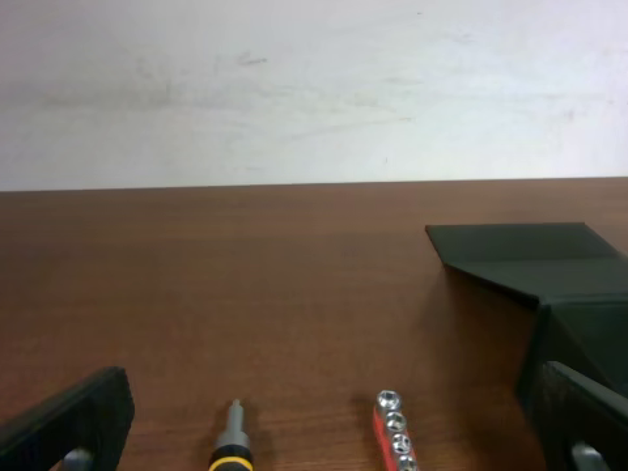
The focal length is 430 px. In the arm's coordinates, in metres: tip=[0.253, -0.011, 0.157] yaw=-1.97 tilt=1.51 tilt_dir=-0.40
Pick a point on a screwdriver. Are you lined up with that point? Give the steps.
Screwdriver: at (236, 450)
Going straight down, the gripper lands: below the image
Gap right in the image ~ -0.052 m
Gap up in the image ~ 0.083 m
Image right, in the arm's axes = (cos(yaw), sin(yaw)) = (cos(-1.97), sin(-1.97)) = (-0.389, -0.921)
Image up, in the arm's axes = (-sin(yaw), cos(yaw)) = (0.921, -0.389)
Move = gap right * image right + gap up * image up = -0.052 * (-0.389, -0.921) + 0.083 * (0.921, -0.389) = (0.097, 0.016) m
New position = tip + move = (0.253, -0.011) + (0.097, 0.016) = (0.350, 0.005) m
Distance to move = sqrt(0.097**2 + 0.016**2) = 0.098 m
Lined up (within 0.02 m)? 0.098 >= 0.02, so no
